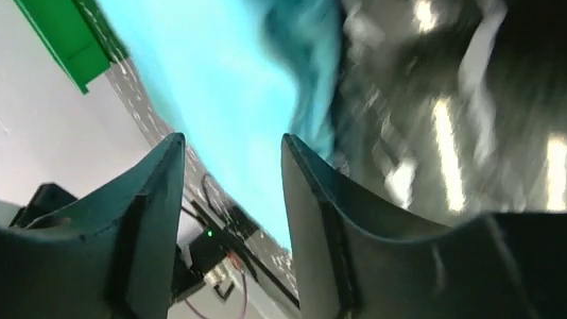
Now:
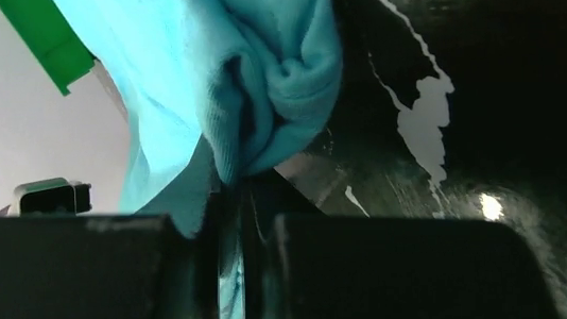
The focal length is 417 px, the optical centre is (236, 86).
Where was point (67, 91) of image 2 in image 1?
[85, 89]
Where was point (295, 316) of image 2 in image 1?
on the gripper
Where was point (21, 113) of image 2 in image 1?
[32, 103]
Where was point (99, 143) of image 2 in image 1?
[102, 131]
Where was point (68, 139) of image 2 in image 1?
[74, 128]
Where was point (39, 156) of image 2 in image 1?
[48, 143]
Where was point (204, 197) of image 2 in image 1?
on the gripper
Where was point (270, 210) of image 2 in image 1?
on the gripper
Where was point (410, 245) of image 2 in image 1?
on the gripper
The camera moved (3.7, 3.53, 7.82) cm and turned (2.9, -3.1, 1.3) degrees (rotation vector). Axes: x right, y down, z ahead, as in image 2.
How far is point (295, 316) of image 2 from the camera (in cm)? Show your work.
Match in image 1: it moves with the camera, so can't triangulate
Depth ≈ 3.0 cm
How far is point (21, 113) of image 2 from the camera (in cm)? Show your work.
Match in image 1: (32, 103)
Lens distortion: small
With the camera's turn undone = (32, 103) rotated by (-2.9, 3.1, -1.3) degrees = (59, 128)
Disparity in x = 59 − 21 = 38 px
Pixels from centre = 59 − 236 = -177 px
Depth = (focal length × move right − pixels from centre × move ahead) ÷ disparity = (417 × 3.7 − (-177) × 7.82) ÷ 38 = (1542.9 − (-1384.14)) ÷ 38 = 2927.04 ÷ 38 = 77.0 cm
